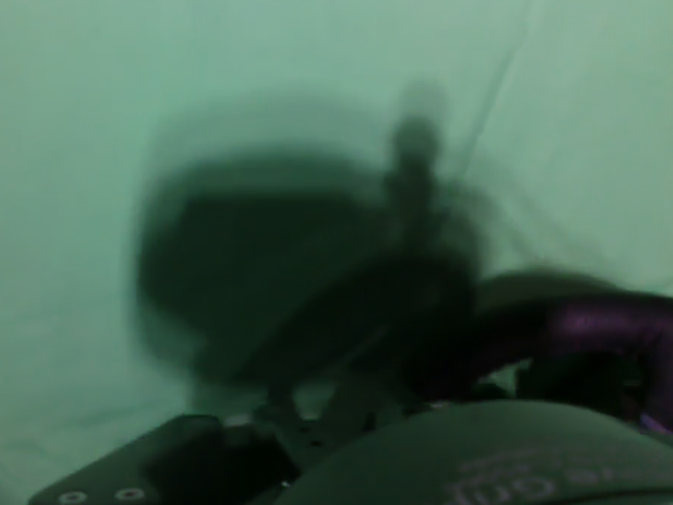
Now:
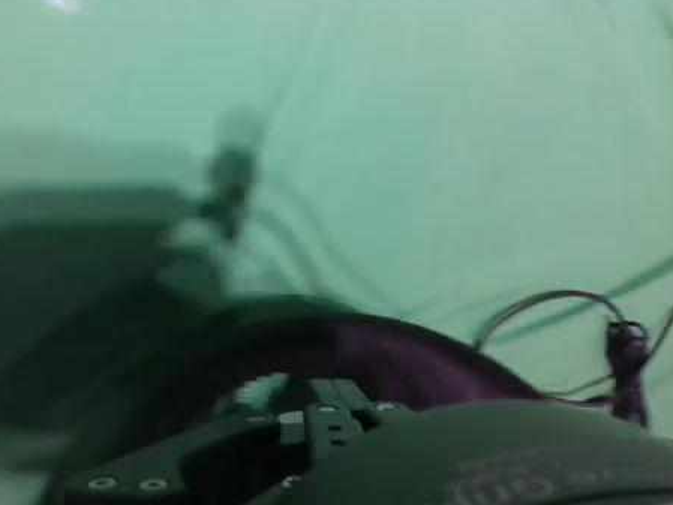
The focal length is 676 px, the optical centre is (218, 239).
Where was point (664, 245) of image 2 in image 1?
out of view
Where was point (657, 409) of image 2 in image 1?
out of view
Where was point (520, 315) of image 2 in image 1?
out of view
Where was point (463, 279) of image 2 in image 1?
out of view
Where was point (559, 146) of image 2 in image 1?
out of view
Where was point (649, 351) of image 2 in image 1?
out of view
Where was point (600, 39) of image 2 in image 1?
out of view
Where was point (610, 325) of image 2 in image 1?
out of view
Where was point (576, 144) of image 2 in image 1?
out of view
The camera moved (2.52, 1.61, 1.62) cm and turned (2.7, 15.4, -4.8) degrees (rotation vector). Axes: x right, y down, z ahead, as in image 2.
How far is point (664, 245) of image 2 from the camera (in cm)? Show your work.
Match in image 1: out of view, so can't triangulate
Depth by eye ~ 50.2 cm
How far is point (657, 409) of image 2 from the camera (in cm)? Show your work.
Match in image 1: out of view, so can't triangulate
Depth by eye ~ 53.7 cm
